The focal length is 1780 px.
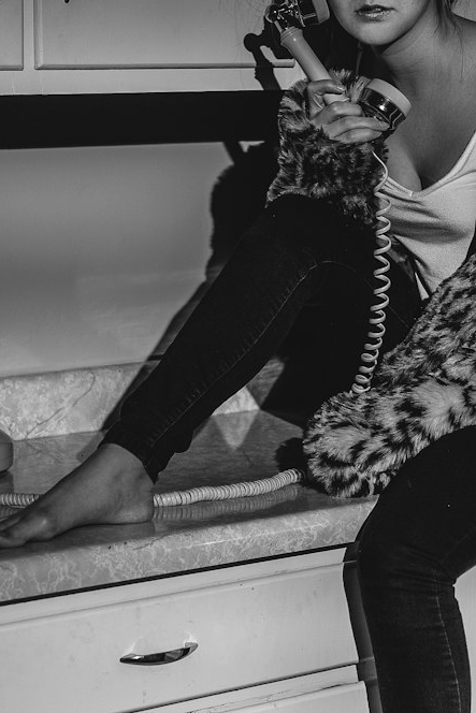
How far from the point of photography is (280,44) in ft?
7.62

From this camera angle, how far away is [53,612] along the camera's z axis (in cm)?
188

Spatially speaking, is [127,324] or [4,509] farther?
[127,324]

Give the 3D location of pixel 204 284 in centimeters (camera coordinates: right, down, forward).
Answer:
(-5, -11, 272)

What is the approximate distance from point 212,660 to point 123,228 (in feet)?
2.76

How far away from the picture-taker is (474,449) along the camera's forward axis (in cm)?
209

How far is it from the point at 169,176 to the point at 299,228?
451mm

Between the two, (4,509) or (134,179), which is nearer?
(4,509)

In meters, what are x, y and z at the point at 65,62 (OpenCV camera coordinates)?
(-0.21, -0.36, 2.15)

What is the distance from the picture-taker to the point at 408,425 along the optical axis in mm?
2105

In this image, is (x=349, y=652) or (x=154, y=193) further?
(x=154, y=193)

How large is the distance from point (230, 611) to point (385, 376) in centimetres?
38

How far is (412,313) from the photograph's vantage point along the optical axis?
2.38 meters

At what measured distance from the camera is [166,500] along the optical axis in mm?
2091

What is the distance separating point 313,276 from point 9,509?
0.48 metres

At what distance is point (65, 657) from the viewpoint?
6.19ft

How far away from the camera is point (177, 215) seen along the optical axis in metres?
2.68

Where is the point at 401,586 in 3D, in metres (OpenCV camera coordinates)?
(0.18, 0.26, 2.00)

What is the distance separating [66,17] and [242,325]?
431mm

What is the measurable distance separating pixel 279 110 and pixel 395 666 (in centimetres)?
78

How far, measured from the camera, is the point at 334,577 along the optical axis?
207 cm
